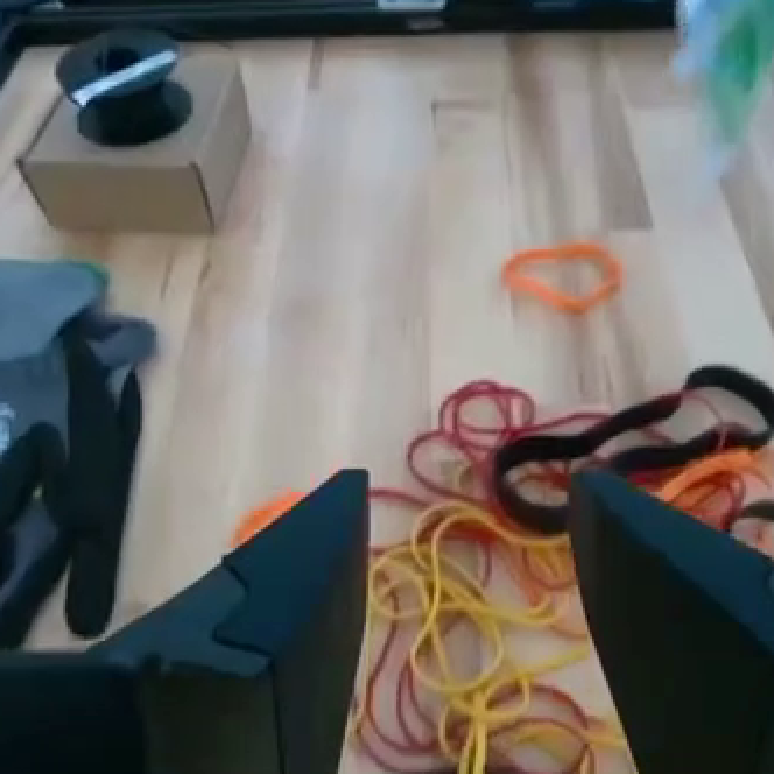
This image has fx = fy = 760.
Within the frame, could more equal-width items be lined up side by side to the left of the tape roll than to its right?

no

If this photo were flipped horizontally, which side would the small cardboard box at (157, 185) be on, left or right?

right

